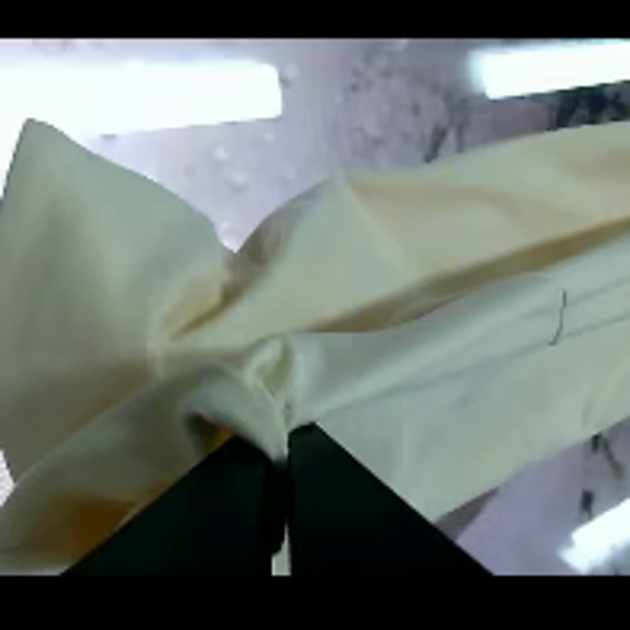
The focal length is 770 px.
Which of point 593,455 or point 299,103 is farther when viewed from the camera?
point 593,455

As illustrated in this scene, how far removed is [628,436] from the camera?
0.44 m

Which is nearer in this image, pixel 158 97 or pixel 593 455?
pixel 158 97

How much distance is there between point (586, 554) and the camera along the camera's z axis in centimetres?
42.9

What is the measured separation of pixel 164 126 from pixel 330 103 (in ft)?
0.24

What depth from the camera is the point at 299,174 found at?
0.30 meters

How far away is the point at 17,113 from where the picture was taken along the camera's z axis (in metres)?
0.24

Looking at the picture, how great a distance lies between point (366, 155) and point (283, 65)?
51 mm

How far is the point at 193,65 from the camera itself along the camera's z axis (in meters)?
0.27

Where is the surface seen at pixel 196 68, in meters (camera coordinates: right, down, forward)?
(-0.042, -0.088, 0.273)

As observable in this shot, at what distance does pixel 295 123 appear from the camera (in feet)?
0.98

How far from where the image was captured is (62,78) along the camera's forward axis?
0.811ft

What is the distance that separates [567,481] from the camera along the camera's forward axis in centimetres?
41.3

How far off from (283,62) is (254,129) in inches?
1.13

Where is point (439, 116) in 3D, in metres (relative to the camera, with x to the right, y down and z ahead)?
(0.054, -0.087, 0.339)

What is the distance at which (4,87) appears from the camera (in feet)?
0.78

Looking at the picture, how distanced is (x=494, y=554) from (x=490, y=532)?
0.01 meters

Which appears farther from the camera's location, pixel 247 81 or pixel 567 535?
pixel 567 535

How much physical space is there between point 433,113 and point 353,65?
46 millimetres

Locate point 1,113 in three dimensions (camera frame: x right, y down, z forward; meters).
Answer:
(-0.099, -0.064, 0.237)

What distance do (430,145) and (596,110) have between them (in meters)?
0.11
